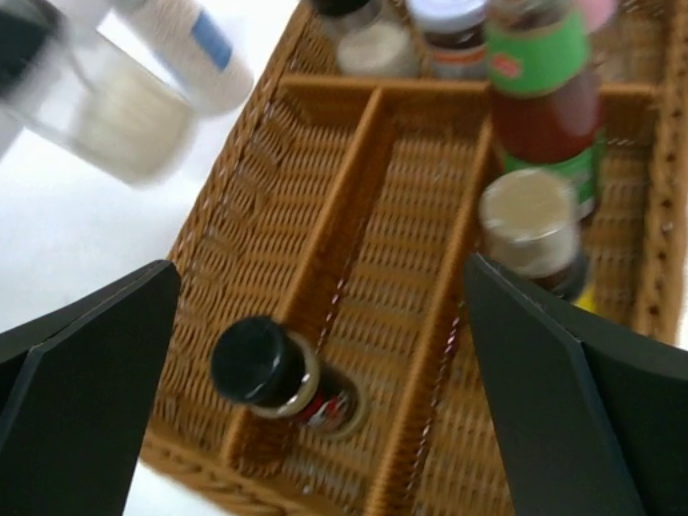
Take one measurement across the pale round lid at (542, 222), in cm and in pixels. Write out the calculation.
Physical span ~ 2.8 cm
Endpoints: (484, 228), (576, 219)
Span in pixels = sqrt((576 - 484)**2 + (228 - 219)**2) = 92 px
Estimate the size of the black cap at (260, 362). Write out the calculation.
Physical span ~ 4.2 cm
Endpoints: (211, 362), (303, 362)
Span in pixels = 303 - 211 = 92 px
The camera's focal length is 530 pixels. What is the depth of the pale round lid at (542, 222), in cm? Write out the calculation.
Distance from the camera = focal length * physical span / span in pixels = 530 * 2.8 / 92 = 16.1 cm
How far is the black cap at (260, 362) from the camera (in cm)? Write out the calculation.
Distance from the camera = focal length * physical span / span in pixels = 530 * 4.2 / 92 = 24.2 cm
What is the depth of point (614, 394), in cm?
6.9
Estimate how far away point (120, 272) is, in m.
0.460
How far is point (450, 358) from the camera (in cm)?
29.6
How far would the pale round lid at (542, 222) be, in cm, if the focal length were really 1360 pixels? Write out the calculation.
Distance from the camera = focal length * physical span / span in pixels = 1360 * 2.8 / 92 = 41.4 cm
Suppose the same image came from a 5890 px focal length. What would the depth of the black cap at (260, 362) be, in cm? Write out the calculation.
Distance from the camera = focal length * physical span / span in pixels = 5890 * 4.2 / 92 = 268.9 cm
